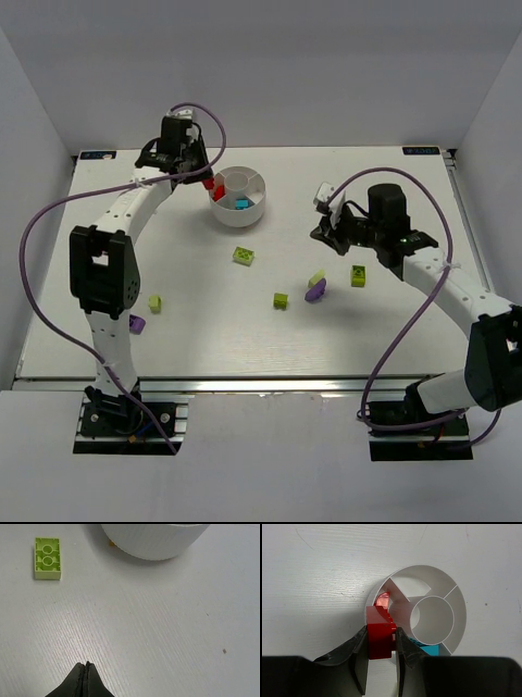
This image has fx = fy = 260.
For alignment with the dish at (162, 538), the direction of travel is right.
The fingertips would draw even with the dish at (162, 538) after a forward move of 7.7 inches.
